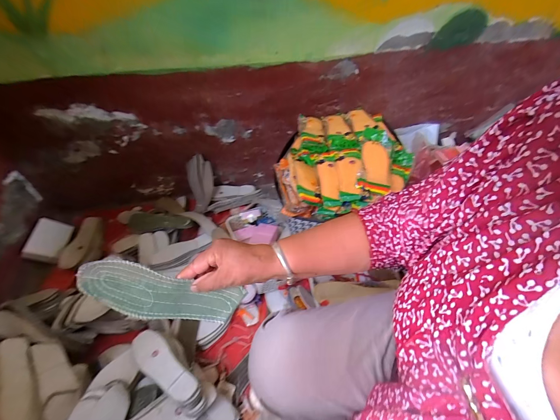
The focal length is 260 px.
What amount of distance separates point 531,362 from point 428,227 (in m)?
0.140

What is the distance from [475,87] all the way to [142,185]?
4.796 feet

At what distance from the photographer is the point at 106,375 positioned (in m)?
0.602

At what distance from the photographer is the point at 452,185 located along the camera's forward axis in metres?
0.247

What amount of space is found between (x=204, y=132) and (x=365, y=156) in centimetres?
62.0

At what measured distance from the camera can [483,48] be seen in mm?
987

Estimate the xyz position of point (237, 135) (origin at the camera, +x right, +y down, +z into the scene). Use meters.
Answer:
(-0.170, -0.296, 1.038)

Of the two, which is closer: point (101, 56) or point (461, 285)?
point (461, 285)

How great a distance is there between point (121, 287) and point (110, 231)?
861 millimetres

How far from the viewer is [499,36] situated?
96.6cm

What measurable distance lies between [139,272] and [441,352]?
0.337 metres

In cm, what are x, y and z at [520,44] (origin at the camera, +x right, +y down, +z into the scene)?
(92.7, -63.9, 101.0)

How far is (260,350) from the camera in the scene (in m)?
0.318

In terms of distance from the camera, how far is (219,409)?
620mm

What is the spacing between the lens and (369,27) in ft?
2.596

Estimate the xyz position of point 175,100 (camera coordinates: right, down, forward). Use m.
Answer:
(-0.354, -0.370, 0.884)

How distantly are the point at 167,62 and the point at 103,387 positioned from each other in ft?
2.998

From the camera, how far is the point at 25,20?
72.1cm

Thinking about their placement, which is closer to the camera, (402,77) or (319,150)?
(319,150)

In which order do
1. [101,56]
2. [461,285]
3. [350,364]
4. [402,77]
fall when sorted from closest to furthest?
[461,285]
[350,364]
[101,56]
[402,77]

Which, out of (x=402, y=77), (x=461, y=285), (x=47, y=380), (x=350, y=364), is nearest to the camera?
(x=461, y=285)

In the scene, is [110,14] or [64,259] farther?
[64,259]

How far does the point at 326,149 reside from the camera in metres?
0.726
